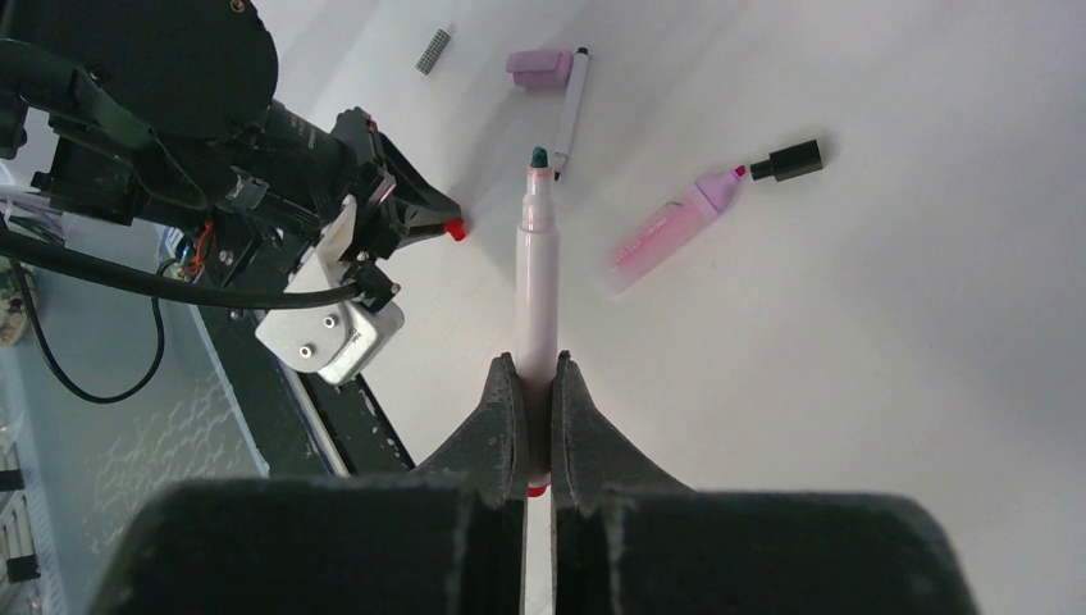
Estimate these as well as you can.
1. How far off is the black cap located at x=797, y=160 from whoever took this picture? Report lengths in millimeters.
approximately 275mm
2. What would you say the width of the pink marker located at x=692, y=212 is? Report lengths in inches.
approximately 0.9in
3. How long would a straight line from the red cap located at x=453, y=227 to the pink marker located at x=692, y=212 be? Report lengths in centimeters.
approximately 16.4cm
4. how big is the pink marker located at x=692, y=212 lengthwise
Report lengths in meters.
approximately 0.093m
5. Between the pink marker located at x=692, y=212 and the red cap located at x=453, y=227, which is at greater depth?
the red cap
